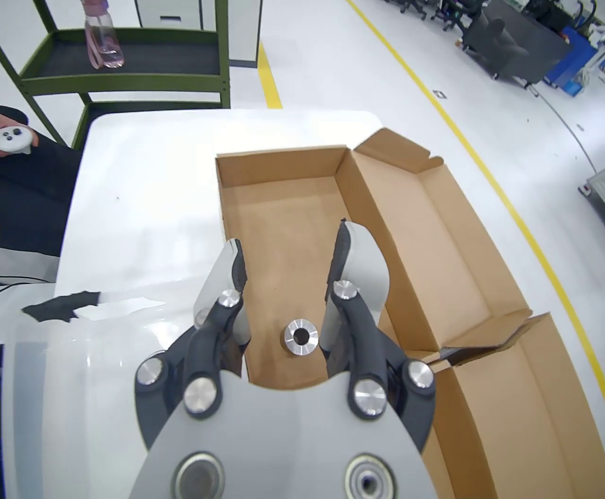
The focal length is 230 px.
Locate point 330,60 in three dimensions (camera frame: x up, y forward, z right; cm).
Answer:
(145.9, 177.2, 27.5)

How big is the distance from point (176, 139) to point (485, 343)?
21.63 inches

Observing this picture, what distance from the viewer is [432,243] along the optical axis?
35.4 centimetres

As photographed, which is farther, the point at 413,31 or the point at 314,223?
the point at 413,31

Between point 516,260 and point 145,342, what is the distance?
5.467ft

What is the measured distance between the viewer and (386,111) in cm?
157.0

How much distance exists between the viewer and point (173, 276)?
0.306 metres

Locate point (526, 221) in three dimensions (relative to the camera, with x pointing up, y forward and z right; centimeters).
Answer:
(12.0, 132.2, 144.1)

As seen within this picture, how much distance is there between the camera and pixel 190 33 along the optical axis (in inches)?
33.08

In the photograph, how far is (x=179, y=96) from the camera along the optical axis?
121.0 cm

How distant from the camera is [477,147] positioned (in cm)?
156.8

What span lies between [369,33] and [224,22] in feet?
7.598

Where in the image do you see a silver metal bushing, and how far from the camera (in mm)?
(300, 335), 248 mm

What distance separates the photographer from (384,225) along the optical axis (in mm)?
310

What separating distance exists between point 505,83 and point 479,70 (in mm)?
321

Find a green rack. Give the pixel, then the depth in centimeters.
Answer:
(132, 53), 78.5 centimeters

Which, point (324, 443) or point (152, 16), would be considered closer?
point (324, 443)

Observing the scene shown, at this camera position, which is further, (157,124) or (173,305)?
(157,124)

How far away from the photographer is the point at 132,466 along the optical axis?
214 mm
